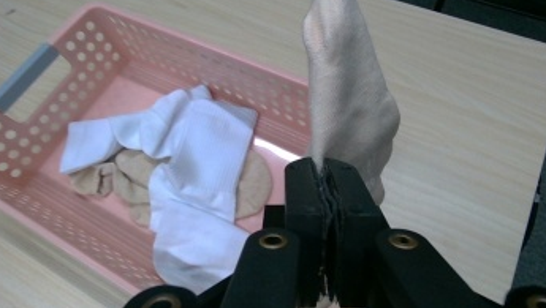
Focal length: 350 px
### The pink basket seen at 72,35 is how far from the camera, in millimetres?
About 361 millimetres

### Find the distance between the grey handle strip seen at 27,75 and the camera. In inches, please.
About 13.3 inches

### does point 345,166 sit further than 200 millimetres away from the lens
No

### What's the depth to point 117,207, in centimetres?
About 35.2 centimetres

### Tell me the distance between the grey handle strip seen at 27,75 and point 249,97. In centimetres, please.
About 21.1 centimetres

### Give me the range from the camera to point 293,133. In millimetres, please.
About 364 millimetres

